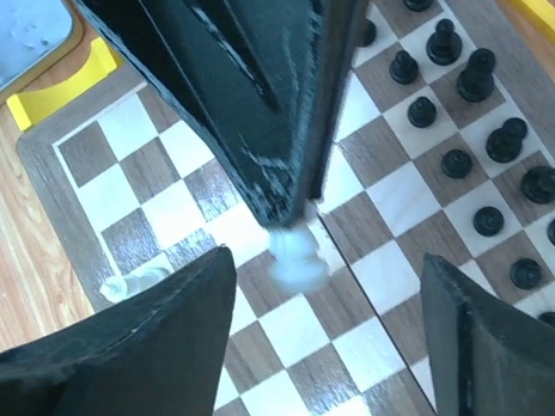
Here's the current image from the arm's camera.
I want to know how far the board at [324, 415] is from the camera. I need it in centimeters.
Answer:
Close to 27.2 centimetres.
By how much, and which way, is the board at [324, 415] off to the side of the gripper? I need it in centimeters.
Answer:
Maybe 0.6 centimetres left.
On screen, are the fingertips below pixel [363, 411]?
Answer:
No.
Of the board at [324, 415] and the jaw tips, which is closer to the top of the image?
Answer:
The jaw tips are nearer the top of the image than the board at [324, 415].
